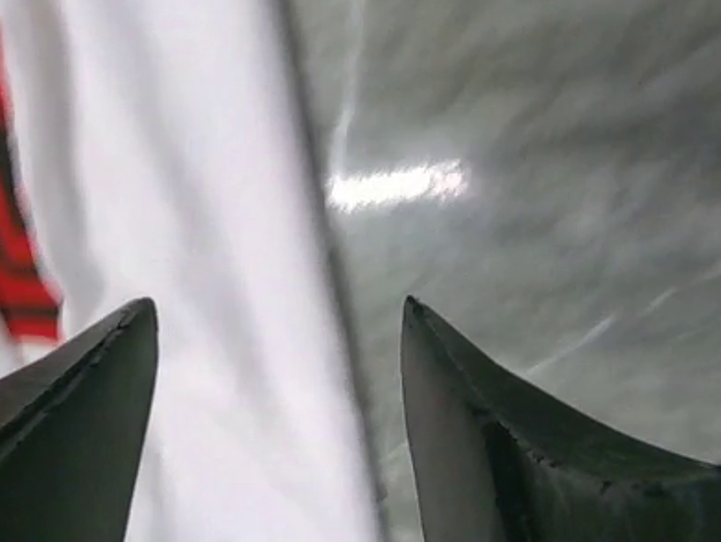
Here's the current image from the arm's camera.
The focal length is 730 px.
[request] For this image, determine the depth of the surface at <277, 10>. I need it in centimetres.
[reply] 19.0 centimetres
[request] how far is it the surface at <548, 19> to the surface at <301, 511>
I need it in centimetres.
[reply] 19.6 centimetres
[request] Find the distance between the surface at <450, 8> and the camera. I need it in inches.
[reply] 7.0 inches
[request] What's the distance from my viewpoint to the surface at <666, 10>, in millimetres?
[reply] 165 millimetres
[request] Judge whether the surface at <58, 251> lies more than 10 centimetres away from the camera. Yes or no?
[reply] yes
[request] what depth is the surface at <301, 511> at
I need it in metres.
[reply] 0.278 metres
